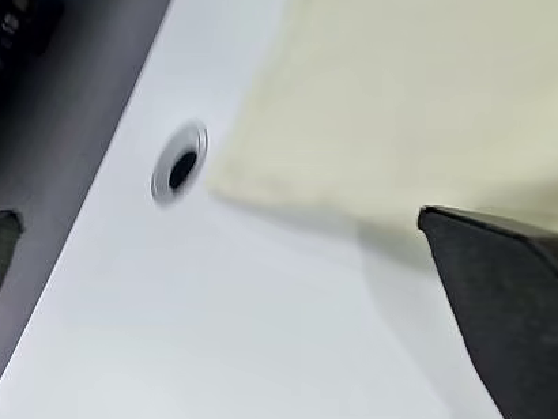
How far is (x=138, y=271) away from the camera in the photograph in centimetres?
28.7

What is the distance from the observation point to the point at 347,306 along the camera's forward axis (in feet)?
0.55

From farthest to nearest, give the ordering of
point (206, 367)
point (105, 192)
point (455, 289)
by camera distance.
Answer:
point (105, 192)
point (206, 367)
point (455, 289)

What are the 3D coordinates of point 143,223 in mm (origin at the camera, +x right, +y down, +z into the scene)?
(-104, 11, 307)

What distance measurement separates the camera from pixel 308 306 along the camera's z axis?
7.12 inches

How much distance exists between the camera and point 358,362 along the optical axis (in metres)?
0.16

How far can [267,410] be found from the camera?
174 mm

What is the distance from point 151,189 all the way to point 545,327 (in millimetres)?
294

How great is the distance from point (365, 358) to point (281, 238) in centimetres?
7.2

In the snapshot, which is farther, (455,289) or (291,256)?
(291,256)

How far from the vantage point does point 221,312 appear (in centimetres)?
21.6

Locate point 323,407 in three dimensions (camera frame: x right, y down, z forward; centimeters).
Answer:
(1.7, 7.6, 15.9)

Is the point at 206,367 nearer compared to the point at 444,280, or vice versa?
the point at 444,280

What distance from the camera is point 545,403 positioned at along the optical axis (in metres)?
0.06

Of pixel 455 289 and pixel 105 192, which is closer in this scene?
pixel 455 289

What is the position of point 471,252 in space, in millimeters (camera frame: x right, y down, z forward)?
(36, 8, 79)

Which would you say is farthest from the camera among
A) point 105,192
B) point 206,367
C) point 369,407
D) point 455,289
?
point 105,192

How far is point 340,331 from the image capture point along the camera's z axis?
16.7 cm

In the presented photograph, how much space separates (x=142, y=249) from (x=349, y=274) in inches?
6.95

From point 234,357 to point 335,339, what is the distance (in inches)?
2.25

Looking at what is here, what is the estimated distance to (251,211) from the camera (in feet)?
0.76

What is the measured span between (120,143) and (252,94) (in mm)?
187
